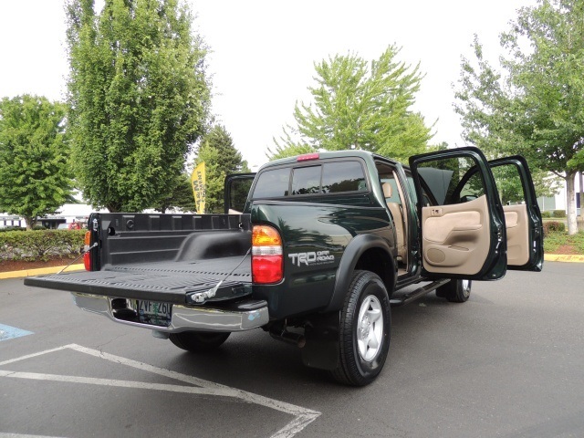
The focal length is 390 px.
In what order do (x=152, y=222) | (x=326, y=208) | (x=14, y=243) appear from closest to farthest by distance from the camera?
(x=326, y=208) → (x=152, y=222) → (x=14, y=243)

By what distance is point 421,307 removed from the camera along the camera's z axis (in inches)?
235

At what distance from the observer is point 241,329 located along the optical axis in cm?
226

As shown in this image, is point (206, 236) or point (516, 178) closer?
point (206, 236)

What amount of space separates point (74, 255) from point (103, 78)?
5.32 meters

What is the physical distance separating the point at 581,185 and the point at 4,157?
30.8 m

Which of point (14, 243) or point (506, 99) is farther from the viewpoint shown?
point (506, 99)

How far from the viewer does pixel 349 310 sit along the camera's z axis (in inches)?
117

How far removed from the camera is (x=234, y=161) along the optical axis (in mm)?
40844

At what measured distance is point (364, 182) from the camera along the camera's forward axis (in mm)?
3902

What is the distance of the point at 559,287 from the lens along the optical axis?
723 cm

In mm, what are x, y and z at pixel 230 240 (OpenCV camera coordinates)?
(-691, 241, 4348)

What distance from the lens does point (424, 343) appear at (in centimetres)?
425

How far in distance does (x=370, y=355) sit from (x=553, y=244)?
40.9 feet

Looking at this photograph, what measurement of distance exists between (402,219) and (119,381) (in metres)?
3.50

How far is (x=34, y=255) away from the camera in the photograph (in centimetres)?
1078

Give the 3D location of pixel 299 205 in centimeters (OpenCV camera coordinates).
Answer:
(5, -9, 270)

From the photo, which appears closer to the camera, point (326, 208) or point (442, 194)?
point (326, 208)

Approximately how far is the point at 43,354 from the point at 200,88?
9.64 m

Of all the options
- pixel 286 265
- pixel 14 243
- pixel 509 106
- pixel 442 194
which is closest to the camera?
pixel 286 265

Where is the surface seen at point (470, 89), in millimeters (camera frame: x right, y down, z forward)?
(7075, -5121, 15359)

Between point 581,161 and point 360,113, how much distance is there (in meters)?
8.25

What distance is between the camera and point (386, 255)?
3.67 m
